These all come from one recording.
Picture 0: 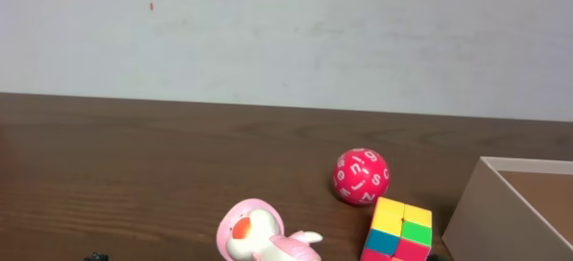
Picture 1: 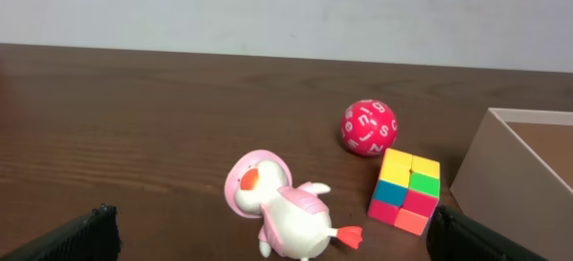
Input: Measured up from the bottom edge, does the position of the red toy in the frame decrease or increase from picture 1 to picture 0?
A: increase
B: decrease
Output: B
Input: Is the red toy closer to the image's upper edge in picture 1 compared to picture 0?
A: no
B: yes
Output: B
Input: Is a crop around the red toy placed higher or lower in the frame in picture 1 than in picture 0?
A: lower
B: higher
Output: B
